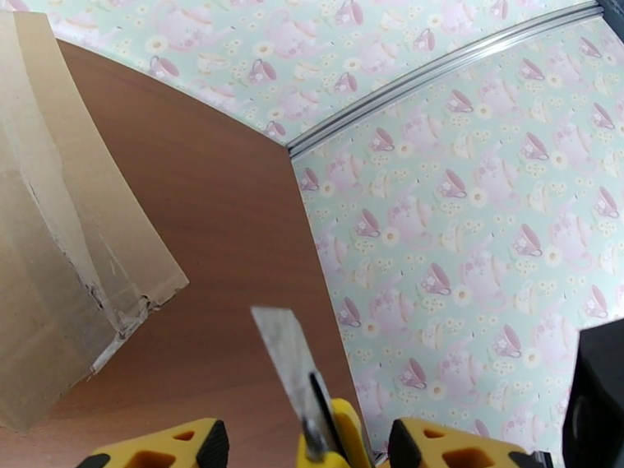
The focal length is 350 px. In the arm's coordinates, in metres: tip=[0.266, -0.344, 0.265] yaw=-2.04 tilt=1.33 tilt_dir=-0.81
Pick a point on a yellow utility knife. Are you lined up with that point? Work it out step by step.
Yellow utility knife: pixel (327, 461)
Where the gripper would land, going straight down: (319, 429)
Gap right in the picture ≈ -0.009 m (as if seen from straight overhead; perspective puts the point's pixel right of the landing spot)
Gap up in the picture ≈ -0.010 m
Picture right, in the arm's axes = (cos(yaw), sin(yaw)) = (cos(-2.04), sin(-2.04)) = (-0.452, -0.892)
Picture up, in the arm's axes = (-sin(yaw), cos(yaw)) = (0.892, -0.452)
Move = gap right * picture right + gap up * picture up = -0.009 * (-0.452, -0.892) + (-0.010) * (0.892, -0.452) = (-0.005, 0.013) m
Goal = tip + move = (0.266, -0.344) + (-0.005, 0.013) = (0.261, -0.331) m
Length of the move = sqrt((-0.005)^2 + 0.013^2) = 0.014 m
Lined up (within 0.02 m)? 0.014 < 0.02, so yes
